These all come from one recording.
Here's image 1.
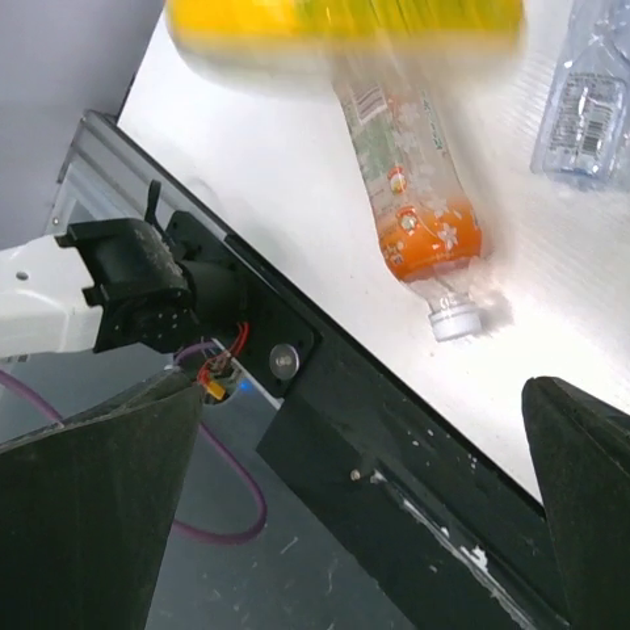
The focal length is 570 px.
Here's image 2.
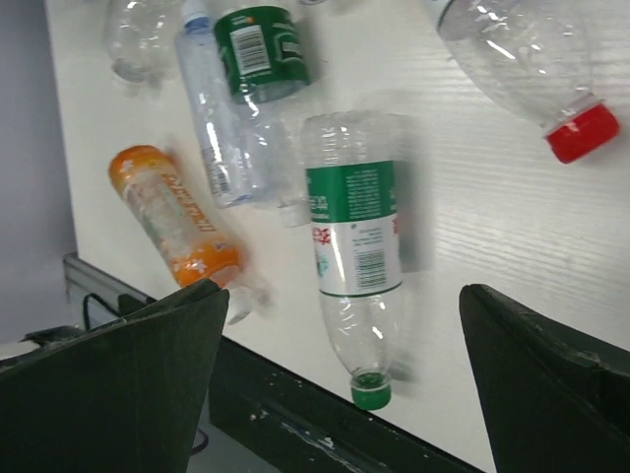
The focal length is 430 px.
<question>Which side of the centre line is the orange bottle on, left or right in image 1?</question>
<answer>right</answer>
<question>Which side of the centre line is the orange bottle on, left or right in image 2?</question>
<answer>left</answer>
